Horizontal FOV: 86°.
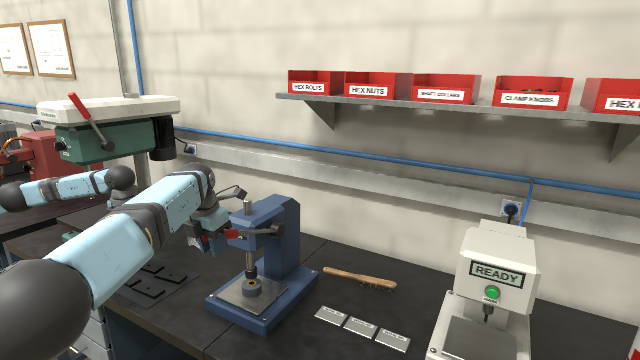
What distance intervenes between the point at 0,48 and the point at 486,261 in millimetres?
3520

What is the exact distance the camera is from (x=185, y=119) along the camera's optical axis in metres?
1.816

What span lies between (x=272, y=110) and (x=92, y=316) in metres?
1.077

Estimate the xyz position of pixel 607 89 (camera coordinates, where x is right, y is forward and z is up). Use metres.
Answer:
(0.765, 0.909, 0.241)

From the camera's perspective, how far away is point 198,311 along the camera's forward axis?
3.565 ft

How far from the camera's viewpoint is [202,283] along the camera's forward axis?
4.023 ft

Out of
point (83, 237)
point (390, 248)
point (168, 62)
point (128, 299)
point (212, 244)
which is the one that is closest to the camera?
point (83, 237)

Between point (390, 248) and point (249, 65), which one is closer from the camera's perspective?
point (390, 248)

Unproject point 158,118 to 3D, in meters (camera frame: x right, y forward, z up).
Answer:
(-0.752, 1.590, 0.286)

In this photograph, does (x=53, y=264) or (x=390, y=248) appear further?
(x=390, y=248)

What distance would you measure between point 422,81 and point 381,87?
0.469ft

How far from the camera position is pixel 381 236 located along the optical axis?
1.426 m

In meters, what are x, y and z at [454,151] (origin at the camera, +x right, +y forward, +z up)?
(0.471, 1.196, 0.100)

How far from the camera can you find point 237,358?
0.915m

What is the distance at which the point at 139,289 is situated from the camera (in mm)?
1160

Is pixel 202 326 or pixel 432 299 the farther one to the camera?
pixel 432 299

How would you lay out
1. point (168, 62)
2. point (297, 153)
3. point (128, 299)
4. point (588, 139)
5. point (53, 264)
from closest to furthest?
point (53, 264) < point (588, 139) < point (128, 299) < point (297, 153) < point (168, 62)

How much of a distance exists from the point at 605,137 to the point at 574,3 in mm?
386

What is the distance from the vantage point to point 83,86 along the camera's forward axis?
219.7 centimetres

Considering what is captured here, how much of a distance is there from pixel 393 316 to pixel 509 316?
0.341 m

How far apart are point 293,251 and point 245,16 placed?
1.014 meters

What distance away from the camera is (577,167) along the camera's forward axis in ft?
3.396

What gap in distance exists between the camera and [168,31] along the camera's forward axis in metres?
1.708
